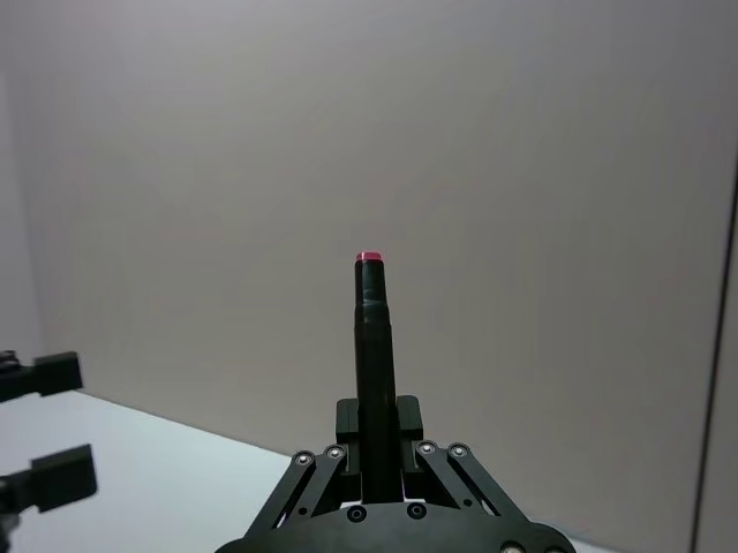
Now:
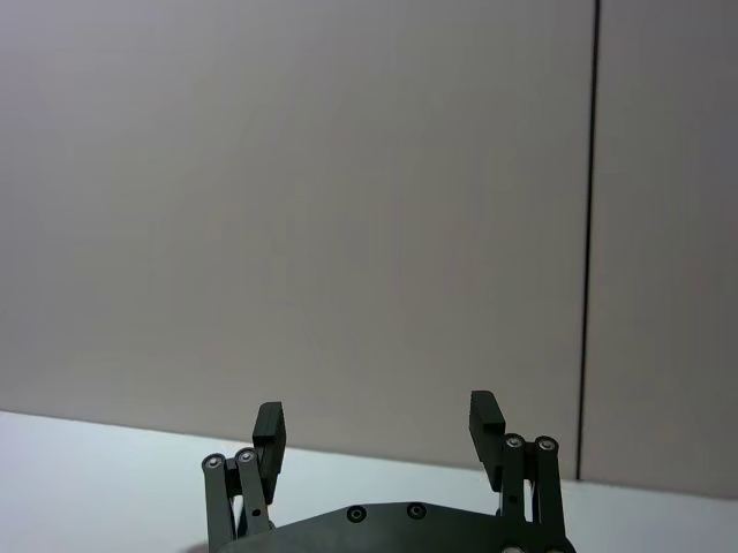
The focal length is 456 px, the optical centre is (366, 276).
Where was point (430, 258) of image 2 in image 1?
[517, 284]
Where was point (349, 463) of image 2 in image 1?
hidden
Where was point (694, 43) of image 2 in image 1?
out of view
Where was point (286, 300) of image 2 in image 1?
hidden
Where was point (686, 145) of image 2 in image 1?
out of view
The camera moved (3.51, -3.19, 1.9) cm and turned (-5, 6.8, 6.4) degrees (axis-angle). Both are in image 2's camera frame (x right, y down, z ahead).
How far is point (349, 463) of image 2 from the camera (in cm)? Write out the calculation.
Same point in image 1: hidden, so can't triangulate
Depth by eye ≈ 57.1 cm
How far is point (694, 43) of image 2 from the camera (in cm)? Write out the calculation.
Same point in image 1: out of view, so can't triangulate
Depth by eye ≈ 39.3 cm
